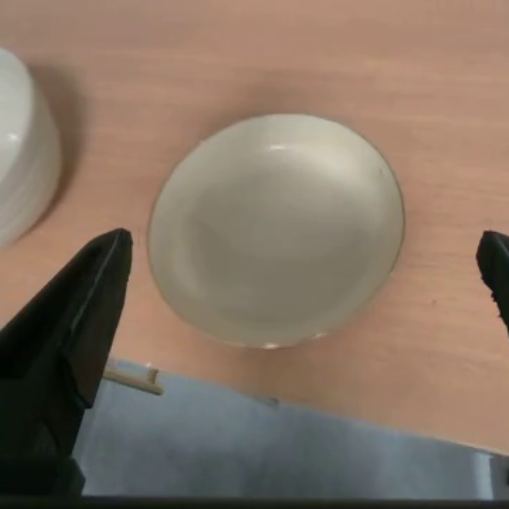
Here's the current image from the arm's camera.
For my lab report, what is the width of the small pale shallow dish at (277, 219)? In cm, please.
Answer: 14.3 cm
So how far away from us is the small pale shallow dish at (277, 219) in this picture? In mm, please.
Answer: 282 mm
